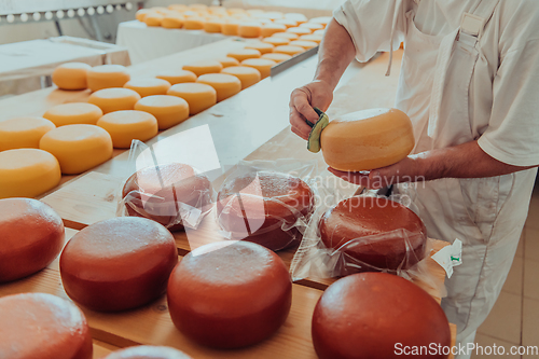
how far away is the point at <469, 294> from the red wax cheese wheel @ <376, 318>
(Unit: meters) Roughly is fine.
~1.0 meters.

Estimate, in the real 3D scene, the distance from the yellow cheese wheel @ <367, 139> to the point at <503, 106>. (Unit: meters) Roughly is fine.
~0.4 meters.

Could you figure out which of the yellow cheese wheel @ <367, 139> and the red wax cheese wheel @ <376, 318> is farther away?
The yellow cheese wheel.

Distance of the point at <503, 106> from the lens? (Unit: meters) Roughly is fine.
~1.4 meters.

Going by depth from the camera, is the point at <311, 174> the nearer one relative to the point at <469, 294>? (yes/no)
Yes.

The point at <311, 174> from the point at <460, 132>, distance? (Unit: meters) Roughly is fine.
~0.4 meters.

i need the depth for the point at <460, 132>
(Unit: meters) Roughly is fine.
~1.5 meters.

